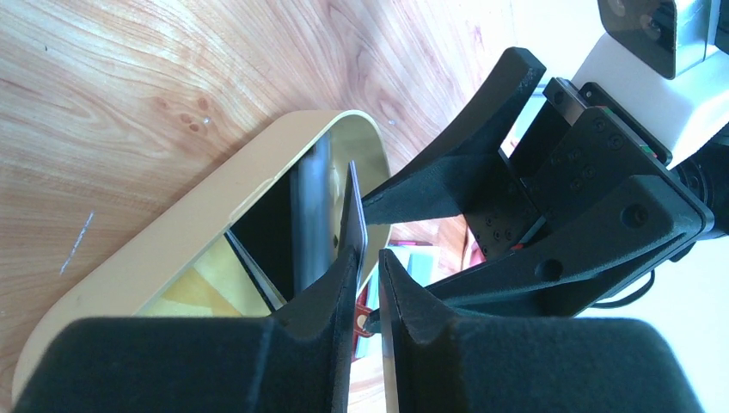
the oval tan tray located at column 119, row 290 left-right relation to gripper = left
